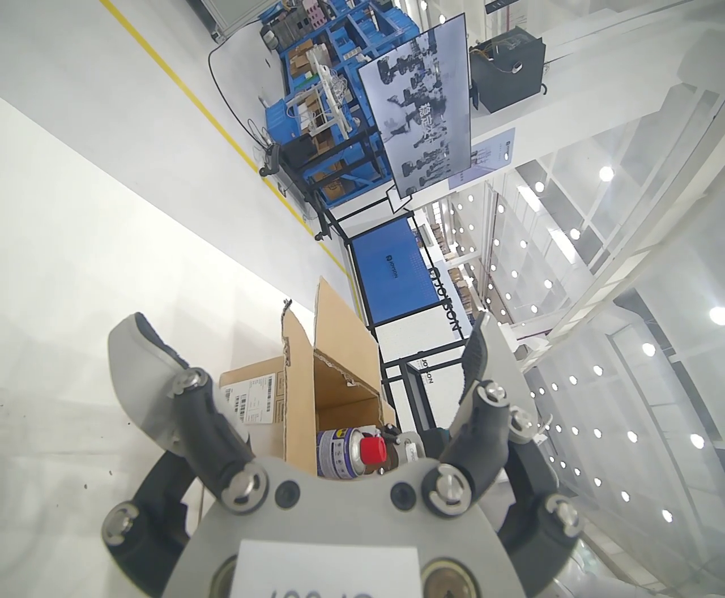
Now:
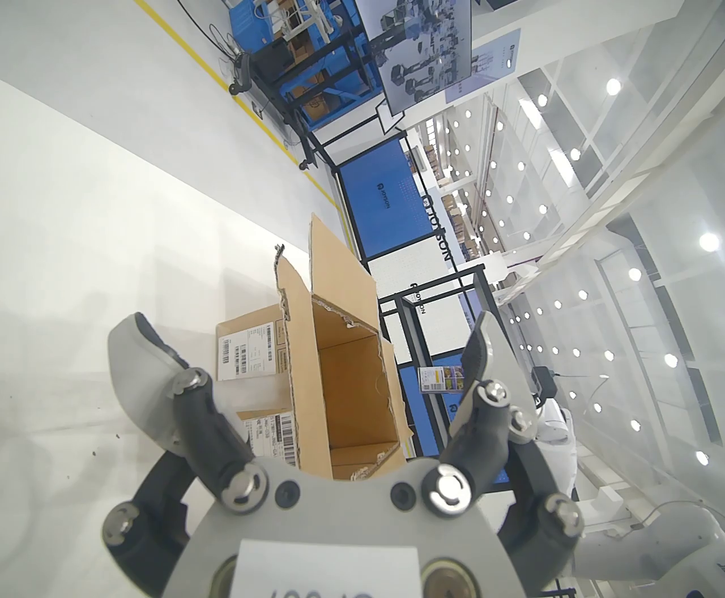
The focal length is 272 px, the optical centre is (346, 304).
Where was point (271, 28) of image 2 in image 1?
[300, 125]
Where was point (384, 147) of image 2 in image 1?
[393, 224]
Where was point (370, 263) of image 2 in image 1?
[377, 328]
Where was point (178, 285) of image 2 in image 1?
[191, 332]
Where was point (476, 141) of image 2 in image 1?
[479, 221]
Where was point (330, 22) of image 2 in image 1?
[349, 123]
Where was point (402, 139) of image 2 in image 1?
[409, 218]
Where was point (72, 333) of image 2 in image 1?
[90, 365]
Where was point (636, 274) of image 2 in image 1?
[650, 349]
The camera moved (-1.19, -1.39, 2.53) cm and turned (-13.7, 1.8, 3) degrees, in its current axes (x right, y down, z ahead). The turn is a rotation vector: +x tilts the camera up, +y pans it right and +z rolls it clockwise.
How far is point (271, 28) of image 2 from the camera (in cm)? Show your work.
Same point in image 1: (300, 125)
Lens distortion: too large to triangulate
Estimated depth ≈ 247.1 cm
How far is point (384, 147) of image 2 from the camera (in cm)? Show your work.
Same point in image 1: (393, 224)
Lens distortion: small
Corrected for the turn = (393, 224) rotated by (13.7, -1.8, -3) degrees = (382, 145)
Parallax in x = 382 − 384 = -2 px, too small to triangulate
Estimated depth ≈ 363.3 cm
